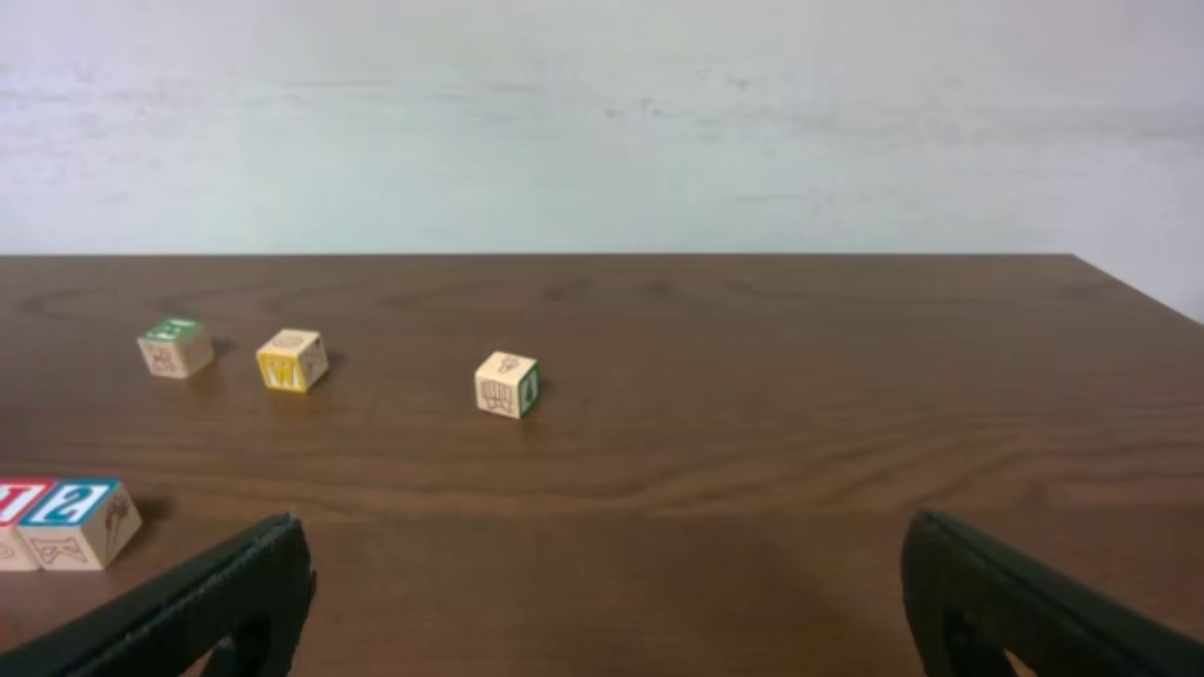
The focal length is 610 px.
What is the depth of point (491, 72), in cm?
55.4
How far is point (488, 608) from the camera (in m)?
0.271
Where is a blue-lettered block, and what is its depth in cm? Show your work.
Position in the image: (81, 523)
Edge pixels: (50, 492), (112, 558)
Size in pixels = √((112 - 50)² + (558 - 492)²) = 91 px
Physical size ≈ 4.1 cm
Distance = focal length · physical size / size in pixels = 610 · 4.1 / 91 = 27.5 cm
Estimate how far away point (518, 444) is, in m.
0.367
